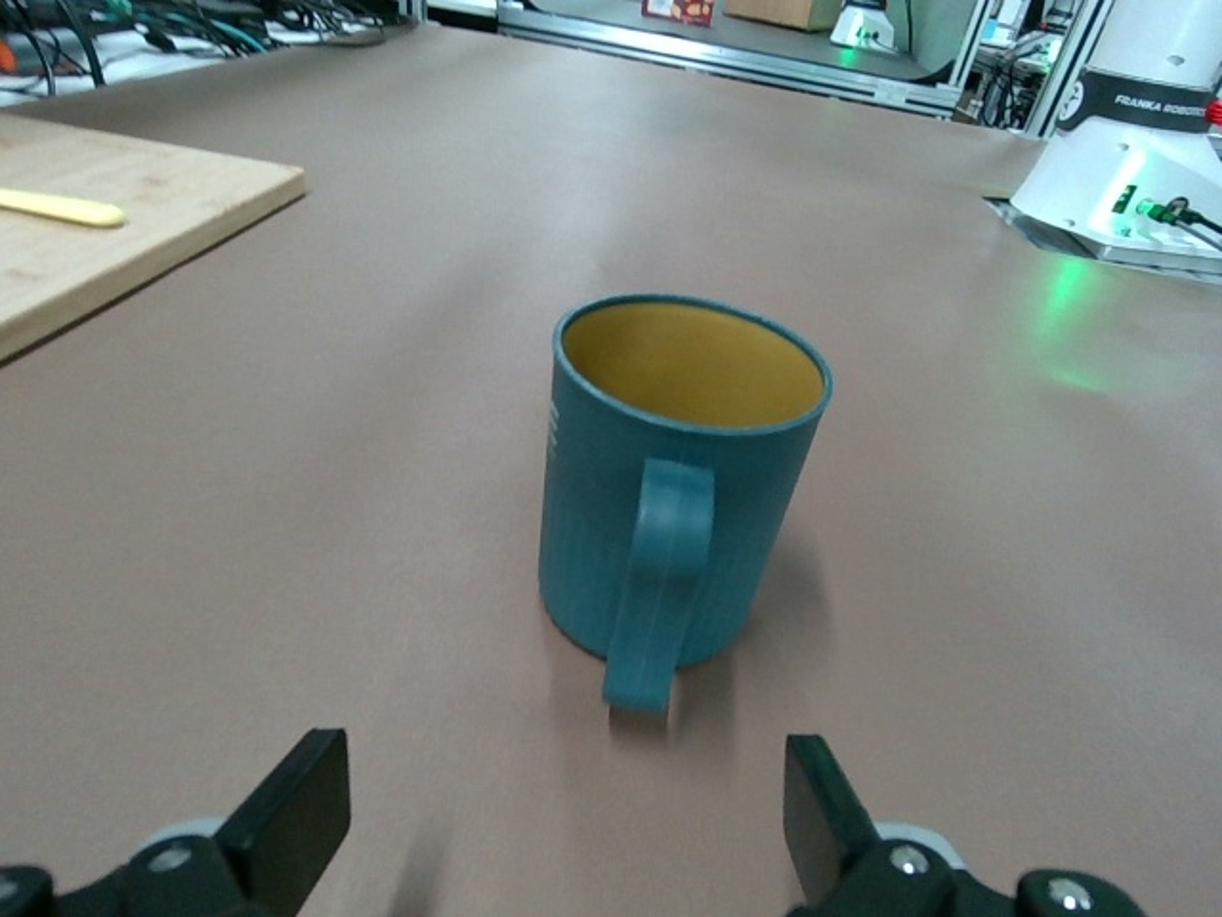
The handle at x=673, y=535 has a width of 1.7 cm.
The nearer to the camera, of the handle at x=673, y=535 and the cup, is the handle.
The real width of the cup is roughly 7.1 cm.
